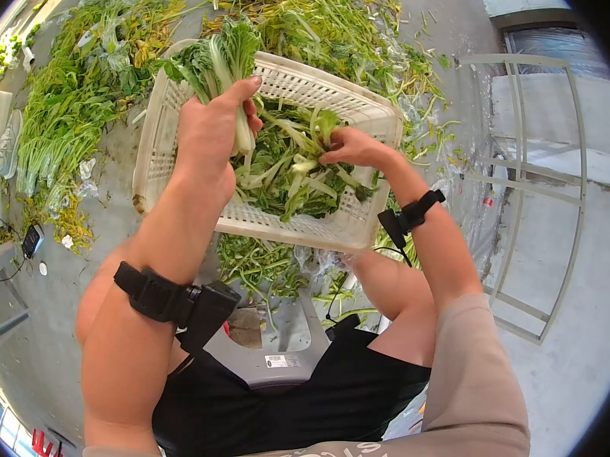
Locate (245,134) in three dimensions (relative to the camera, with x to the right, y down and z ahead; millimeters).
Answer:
(-57, -92, 211)

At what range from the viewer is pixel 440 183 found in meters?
0.963

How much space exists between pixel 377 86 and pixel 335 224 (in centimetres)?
58.5

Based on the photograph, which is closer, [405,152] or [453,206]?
[405,152]

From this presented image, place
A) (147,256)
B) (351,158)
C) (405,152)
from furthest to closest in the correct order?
(405,152), (351,158), (147,256)

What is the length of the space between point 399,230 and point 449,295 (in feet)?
0.452

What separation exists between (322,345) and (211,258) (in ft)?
1.439

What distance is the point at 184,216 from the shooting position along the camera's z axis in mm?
159

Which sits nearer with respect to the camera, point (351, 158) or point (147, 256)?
point (147, 256)

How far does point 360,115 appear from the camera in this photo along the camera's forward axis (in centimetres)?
57.8

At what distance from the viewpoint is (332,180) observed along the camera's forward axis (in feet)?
2.115

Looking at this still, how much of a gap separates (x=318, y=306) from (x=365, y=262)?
42.5 centimetres

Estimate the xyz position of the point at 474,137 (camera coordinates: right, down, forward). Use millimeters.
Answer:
(990, -522, 1016)

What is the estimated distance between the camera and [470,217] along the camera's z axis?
3.788 ft

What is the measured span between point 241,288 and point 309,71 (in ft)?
2.299

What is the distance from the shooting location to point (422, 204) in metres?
0.325

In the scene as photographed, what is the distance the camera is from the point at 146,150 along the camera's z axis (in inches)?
13.26

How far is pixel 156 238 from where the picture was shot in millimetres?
148

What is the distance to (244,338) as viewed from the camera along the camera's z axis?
0.808 meters

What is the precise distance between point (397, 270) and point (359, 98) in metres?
0.400

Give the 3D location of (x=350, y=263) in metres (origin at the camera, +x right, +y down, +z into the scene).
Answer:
(0.134, 0.103, 0.677)

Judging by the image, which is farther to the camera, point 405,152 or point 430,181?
point 430,181

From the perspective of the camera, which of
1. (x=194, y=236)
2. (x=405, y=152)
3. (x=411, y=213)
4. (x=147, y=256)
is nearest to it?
(x=147, y=256)
